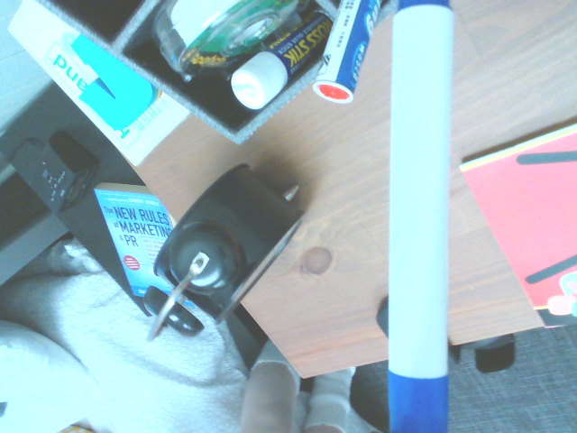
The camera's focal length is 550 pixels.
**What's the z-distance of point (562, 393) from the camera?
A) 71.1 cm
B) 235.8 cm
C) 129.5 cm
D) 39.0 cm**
C) 129.5 cm

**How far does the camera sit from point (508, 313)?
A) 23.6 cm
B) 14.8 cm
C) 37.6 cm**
C) 37.6 cm

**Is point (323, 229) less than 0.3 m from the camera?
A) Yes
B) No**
B) No

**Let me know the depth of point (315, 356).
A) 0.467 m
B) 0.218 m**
A) 0.467 m

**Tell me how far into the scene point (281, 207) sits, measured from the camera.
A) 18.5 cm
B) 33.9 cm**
B) 33.9 cm

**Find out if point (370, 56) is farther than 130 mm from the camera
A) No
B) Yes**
B) Yes

